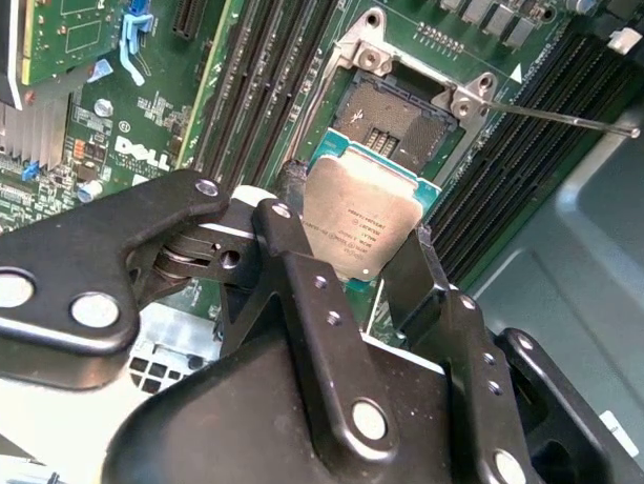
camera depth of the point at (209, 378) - 61 millimetres.
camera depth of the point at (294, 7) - 161 millimetres.
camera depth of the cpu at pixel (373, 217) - 145 millimetres.
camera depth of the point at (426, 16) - 164 millimetres.
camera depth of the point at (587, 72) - 175 millimetres.
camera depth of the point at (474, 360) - 91 millimetres.
